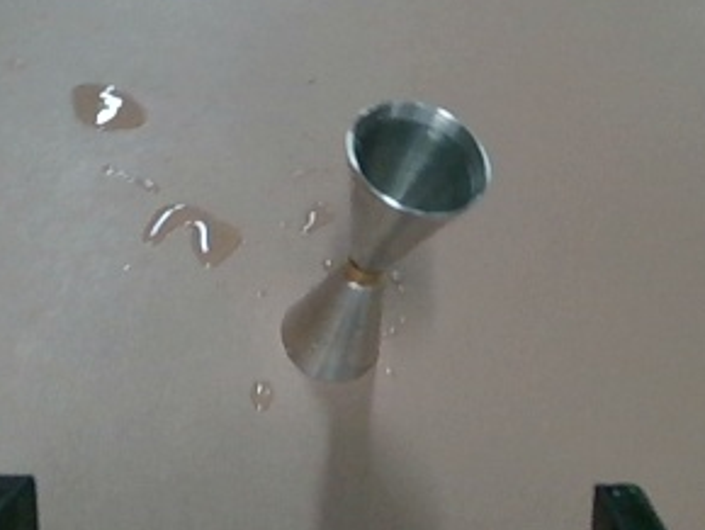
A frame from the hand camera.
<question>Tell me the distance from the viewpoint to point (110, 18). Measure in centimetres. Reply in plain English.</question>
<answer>Point (110, 18) is at a depth of 46.7 cm.</answer>
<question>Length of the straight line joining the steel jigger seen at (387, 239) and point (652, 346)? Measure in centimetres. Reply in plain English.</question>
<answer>Straight-line distance, the steel jigger seen at (387, 239) to point (652, 346): 17.9 cm.</answer>
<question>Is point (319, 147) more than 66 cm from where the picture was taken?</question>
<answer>no</answer>
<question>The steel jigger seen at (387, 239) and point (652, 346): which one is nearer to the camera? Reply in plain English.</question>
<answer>Checking the steel jigger seen at (387, 239) against point (652, 346), the one with less depth is the steel jigger seen at (387, 239).</answer>
